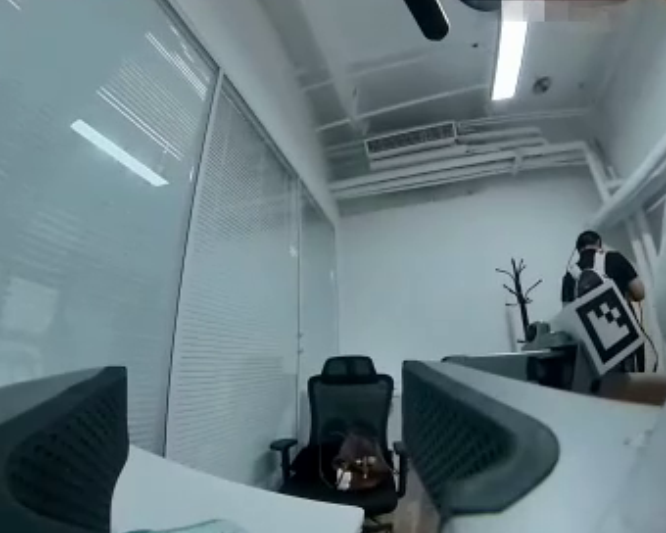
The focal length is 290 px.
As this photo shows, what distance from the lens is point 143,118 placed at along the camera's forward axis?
0.745 metres

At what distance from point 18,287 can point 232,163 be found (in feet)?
3.421

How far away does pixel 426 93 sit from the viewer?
2.640 m

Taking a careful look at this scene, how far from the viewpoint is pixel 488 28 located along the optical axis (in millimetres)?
1947

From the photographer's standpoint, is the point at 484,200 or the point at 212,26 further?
the point at 484,200

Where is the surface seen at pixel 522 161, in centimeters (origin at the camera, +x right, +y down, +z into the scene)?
(197.0, -100.1, 275.8)

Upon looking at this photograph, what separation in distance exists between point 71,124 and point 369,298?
2840mm

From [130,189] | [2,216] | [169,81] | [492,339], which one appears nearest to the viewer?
[2,216]

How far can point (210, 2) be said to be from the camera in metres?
1.081

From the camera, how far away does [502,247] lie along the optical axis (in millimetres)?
2977

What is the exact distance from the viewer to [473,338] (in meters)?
2.800

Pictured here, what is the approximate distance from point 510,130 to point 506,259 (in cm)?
130.2

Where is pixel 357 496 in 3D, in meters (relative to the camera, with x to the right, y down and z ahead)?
(0.138, 0.982, 1.142)

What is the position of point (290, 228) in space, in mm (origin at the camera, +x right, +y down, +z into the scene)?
(-274, -250, 1926)

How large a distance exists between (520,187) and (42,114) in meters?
3.916

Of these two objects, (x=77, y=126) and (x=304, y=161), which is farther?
(x=304, y=161)

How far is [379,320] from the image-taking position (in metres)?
2.985

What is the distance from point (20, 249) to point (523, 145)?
363.1cm

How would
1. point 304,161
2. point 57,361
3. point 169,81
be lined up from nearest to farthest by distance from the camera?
point 57,361
point 169,81
point 304,161

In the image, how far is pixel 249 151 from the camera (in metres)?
1.455

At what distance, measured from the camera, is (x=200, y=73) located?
1042 mm

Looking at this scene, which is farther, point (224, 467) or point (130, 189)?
point (224, 467)

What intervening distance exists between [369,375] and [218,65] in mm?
1910
